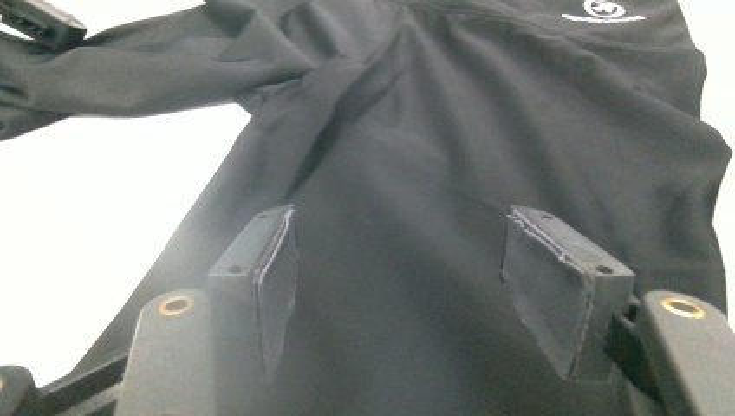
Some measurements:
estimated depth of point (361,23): 271 mm
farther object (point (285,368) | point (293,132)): Point (293,132)
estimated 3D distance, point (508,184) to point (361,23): 168 mm
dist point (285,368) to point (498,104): 175 mm
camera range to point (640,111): 207 mm
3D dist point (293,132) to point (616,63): 203 mm
